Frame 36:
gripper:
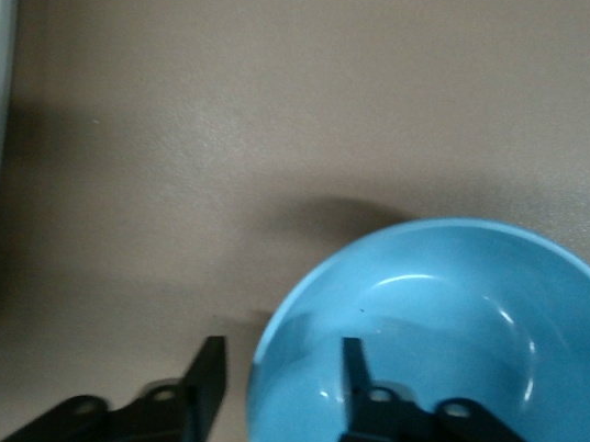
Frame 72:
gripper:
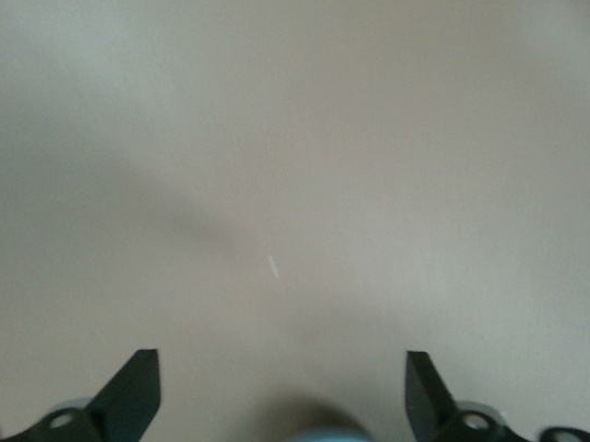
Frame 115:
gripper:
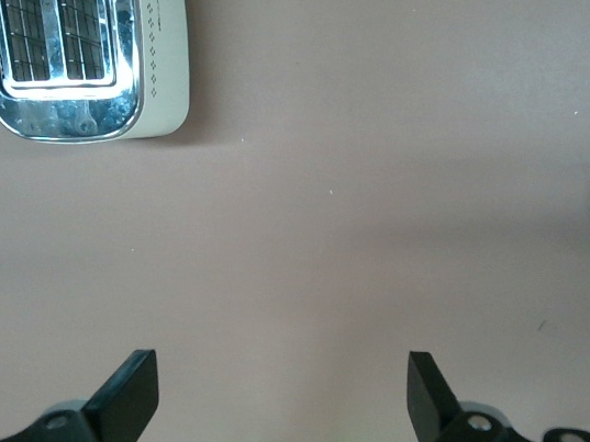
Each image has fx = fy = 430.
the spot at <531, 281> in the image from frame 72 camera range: 0.332 meters
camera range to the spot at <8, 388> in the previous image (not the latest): 0.302 meters
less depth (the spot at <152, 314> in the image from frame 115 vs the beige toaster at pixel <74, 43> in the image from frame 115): the beige toaster at pixel <74, 43> in the image from frame 115
